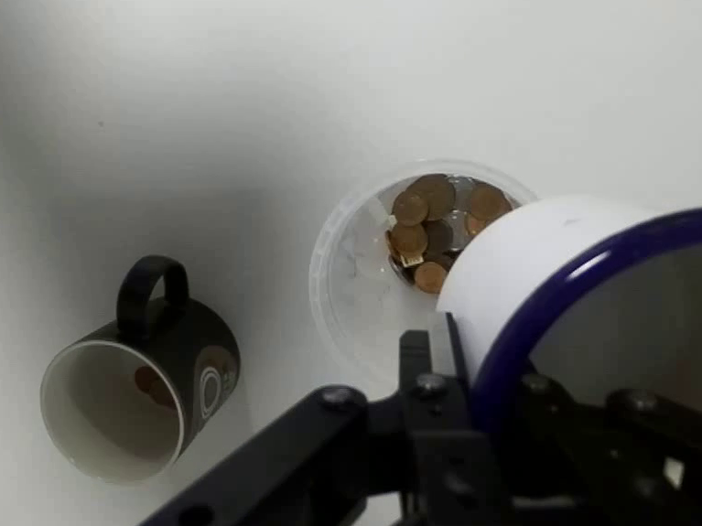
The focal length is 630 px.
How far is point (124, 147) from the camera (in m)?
0.404
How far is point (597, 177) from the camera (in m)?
0.346
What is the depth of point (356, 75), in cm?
36.1
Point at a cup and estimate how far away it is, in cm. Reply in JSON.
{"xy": [138, 382], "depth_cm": 43.6}
